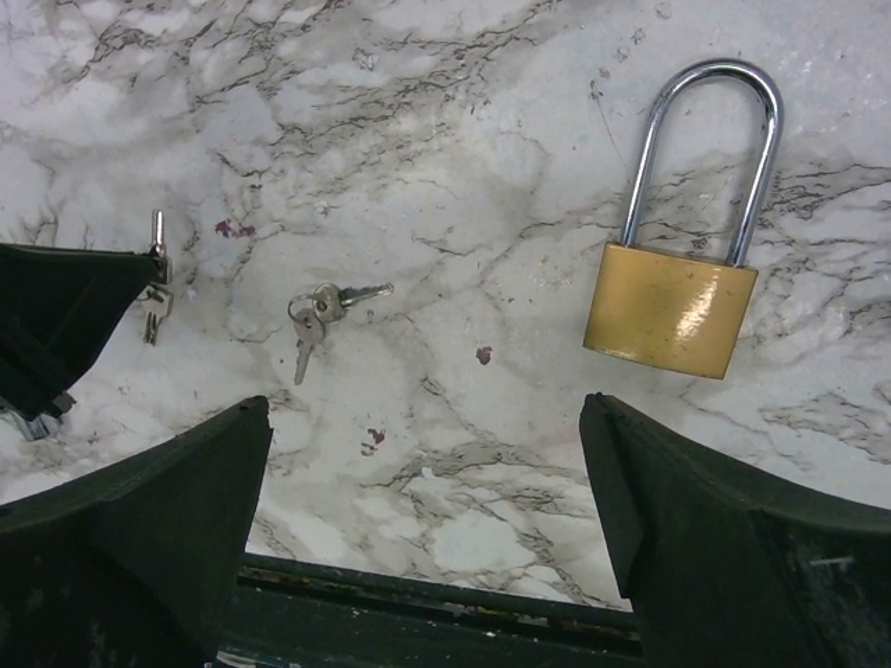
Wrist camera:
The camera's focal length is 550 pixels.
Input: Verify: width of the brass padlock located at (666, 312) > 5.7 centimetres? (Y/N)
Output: N
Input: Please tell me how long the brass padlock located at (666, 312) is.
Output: 11.5 centimetres
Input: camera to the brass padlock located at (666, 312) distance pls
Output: 21.2 centimetres
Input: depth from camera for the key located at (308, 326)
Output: 28.4 centimetres
